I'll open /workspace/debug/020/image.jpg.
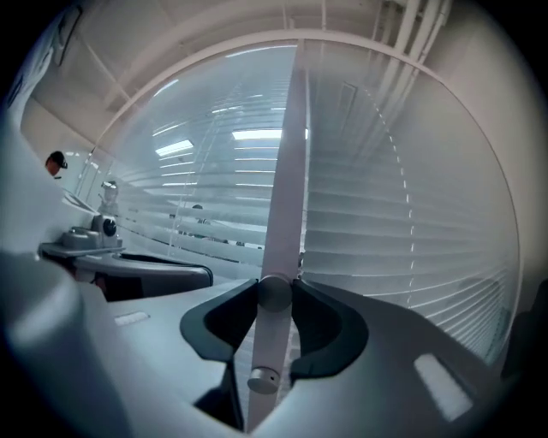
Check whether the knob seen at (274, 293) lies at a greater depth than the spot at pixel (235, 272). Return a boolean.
False
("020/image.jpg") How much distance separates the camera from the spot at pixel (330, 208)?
5.8 in.
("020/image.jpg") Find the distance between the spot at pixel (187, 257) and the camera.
6.4 in.
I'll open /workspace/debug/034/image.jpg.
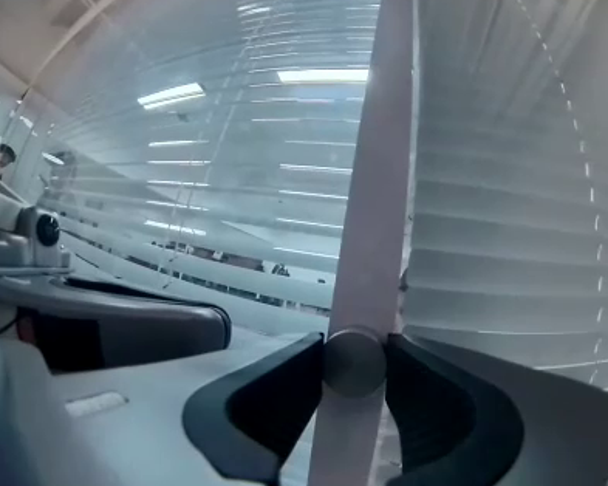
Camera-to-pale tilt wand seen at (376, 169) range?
4.4 in.
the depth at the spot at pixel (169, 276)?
7.9 in.
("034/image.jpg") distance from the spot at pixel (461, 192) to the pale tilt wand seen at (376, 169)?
2.7 in.
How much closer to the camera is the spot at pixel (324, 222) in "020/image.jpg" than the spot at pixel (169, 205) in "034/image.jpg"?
2.9 in.
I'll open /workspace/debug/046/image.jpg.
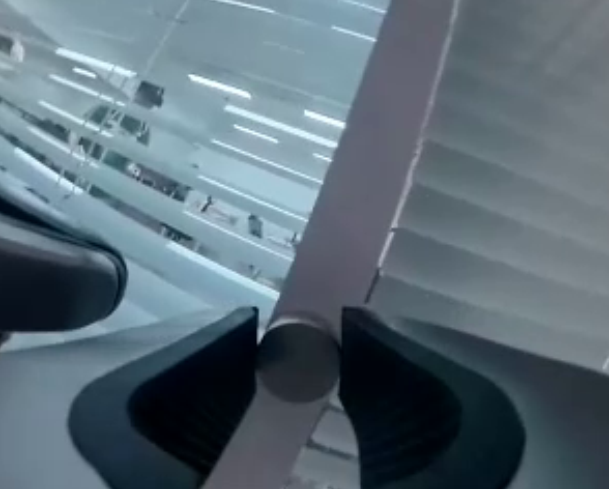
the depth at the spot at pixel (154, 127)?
6.6 in.
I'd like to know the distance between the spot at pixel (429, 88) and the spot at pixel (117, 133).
7.2 in.
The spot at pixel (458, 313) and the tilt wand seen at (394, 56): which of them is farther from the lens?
The spot at pixel (458, 313).
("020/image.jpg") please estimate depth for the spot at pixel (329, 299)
2.5 in.
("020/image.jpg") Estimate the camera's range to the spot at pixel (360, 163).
6.2 in.
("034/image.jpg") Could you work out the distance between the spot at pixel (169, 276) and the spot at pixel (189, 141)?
5.2 in.
